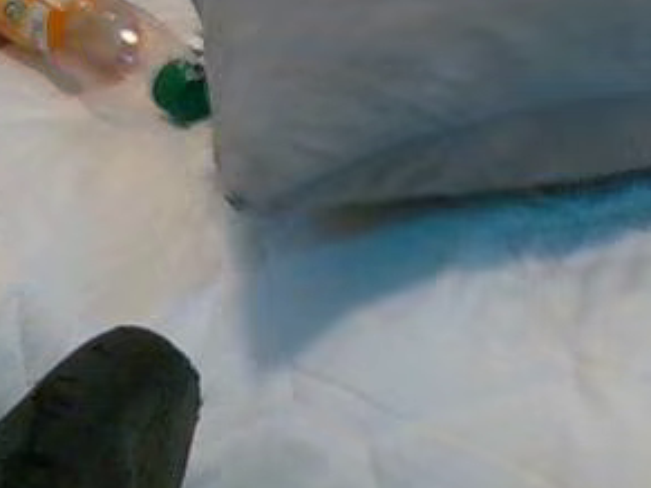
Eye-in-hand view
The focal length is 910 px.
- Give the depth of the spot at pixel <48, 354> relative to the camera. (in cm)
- Around 39.6 centimeters
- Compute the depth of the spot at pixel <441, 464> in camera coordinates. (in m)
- Around 0.319 meters
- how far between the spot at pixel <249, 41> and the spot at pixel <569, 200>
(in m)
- Around 0.160 meters
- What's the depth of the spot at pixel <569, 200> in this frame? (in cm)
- Around 40.5 centimeters
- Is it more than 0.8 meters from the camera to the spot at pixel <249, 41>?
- No
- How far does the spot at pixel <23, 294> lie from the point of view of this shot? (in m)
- Around 0.416 meters
